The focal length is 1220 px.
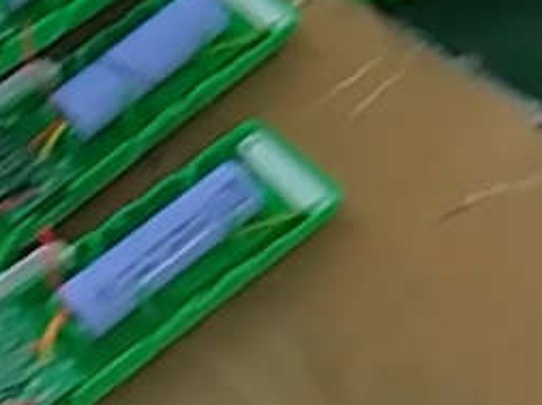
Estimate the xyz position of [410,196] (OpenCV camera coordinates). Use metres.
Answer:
(0.044, -0.002, 0.388)

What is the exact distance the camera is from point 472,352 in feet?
1.190

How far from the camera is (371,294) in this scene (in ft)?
1.219

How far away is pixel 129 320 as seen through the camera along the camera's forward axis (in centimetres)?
34.5

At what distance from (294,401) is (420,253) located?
61 millimetres

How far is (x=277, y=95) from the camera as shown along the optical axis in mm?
410

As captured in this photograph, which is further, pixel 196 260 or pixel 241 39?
pixel 241 39

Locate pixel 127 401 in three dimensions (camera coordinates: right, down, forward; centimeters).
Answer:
(-4.2, 5.8, 35.7)

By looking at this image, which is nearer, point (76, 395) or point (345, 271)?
point (76, 395)

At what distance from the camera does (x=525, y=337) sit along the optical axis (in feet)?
1.193

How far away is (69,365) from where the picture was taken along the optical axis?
0.337m

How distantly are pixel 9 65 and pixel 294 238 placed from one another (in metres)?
0.100

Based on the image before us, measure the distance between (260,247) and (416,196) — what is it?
0.182 ft

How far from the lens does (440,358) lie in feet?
1.188

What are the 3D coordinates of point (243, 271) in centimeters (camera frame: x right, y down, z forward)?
(-0.8, 2.0, 36.3)

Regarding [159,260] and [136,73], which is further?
[136,73]

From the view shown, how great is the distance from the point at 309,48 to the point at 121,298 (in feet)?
0.401

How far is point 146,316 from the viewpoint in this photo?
0.347 metres

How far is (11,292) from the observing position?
1.144ft

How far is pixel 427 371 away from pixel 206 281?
7.1 cm

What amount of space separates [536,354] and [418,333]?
0.116ft
